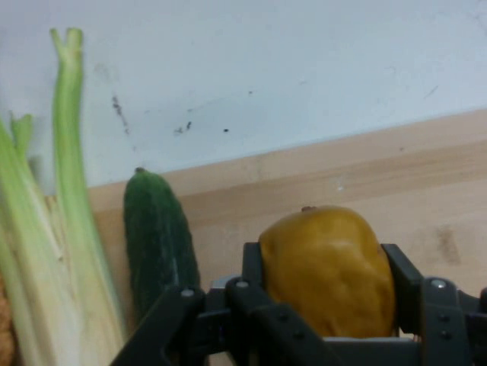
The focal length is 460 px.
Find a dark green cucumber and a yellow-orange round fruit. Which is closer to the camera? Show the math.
Dark green cucumber: pixel (158, 235), depth: about 26.7 cm
Yellow-orange round fruit: pixel (329, 266), depth: about 14.6 cm
Compare the depths: 14.6 < 26.7
Answer: yellow-orange round fruit
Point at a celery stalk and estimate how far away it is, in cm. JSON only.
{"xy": [68, 228], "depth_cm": 29.3}
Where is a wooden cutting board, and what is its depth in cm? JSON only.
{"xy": [411, 175], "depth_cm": 27.7}
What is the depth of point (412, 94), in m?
0.315
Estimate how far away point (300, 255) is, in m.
0.149
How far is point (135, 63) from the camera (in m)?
0.376
